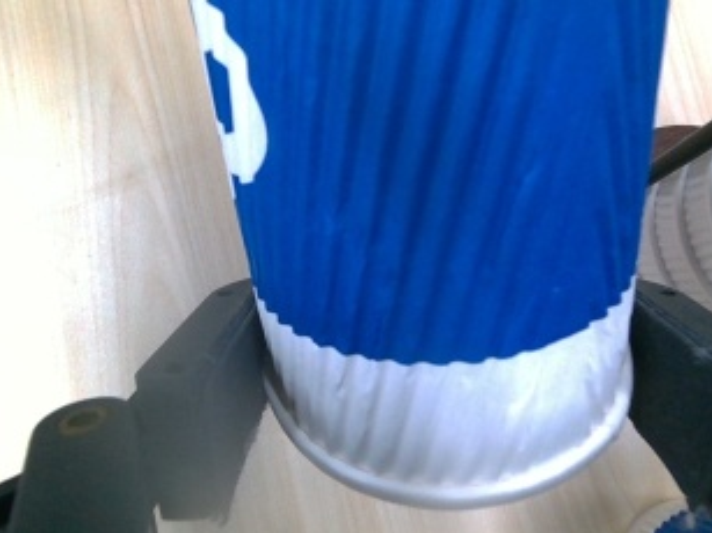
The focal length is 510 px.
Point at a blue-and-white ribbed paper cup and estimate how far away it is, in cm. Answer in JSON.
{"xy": [432, 126], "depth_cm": 5.2}
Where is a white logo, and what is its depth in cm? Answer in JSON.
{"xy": [244, 142], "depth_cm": 6.0}
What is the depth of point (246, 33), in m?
0.053
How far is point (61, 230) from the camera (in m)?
0.197
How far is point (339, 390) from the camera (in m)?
0.072
